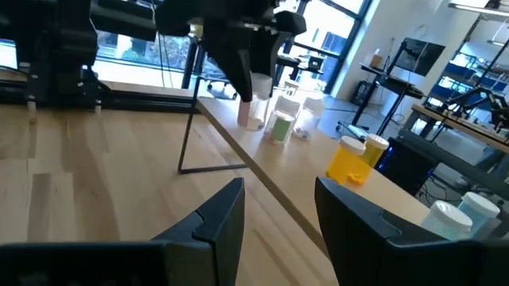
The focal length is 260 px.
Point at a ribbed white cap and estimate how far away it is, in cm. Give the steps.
Position in the image: (287, 103)
Edges: (277, 100), (298, 109)
Size in pixels = √((298 - 277)² + (109 - 100)²) = 23 px
True size ≈ 3.1 cm
Distance from the camera = focal length × true size / size in pixels = 260 × 3.1 / 23 = 35.0 cm
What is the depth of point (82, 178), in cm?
37.6
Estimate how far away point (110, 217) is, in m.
0.335
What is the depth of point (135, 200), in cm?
37.4
